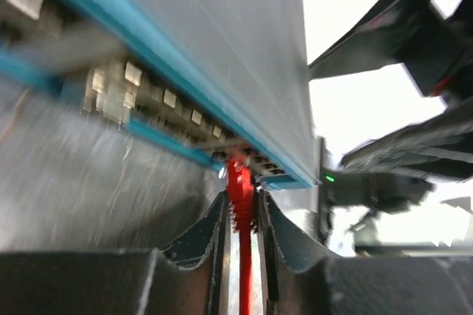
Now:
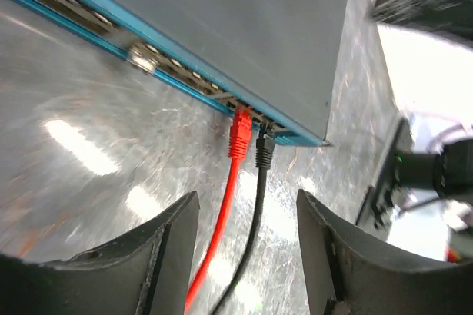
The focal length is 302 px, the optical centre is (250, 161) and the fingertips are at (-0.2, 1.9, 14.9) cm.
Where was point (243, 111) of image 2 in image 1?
[238, 161]
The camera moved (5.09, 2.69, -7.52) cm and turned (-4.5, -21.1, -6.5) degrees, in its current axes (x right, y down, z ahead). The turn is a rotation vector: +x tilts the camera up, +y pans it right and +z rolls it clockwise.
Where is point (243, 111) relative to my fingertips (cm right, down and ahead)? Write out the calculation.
In image 1: (238, 161)
Lens distortion: small
Corrected for the turn = (238, 161) rotated by (4.5, 21.1, 6.5) degrees = (354, 142)
Parallax in x = 354 - 243 = 111 px
Pixels from centre = 354 - 250 = 104 px
Depth = (focal length * move right - pixels from centre * move ahead) / parallax = (302 * 5.09 - 104 * (-7.52)) / 111 = (1537.18 - (-782.08)) / 111 = 2319.26 / 111 = 20.9 cm
Right of the camera = (x - centre x) * depth / focal length = (243 - 250) * 20.9 / 302 = -0.5 cm
Down from the camera = (y - centre y) * depth / focal length = (111 - 161) * 20.9 / 302 = -3.5 cm
Offset = (right, down, depth) - fingertips = (-0.5, -3.5, 20.9) - (-0.2, 1.9, 14.9) = (-0.3, -5.4, 6.0) cm
Between the fingers? no
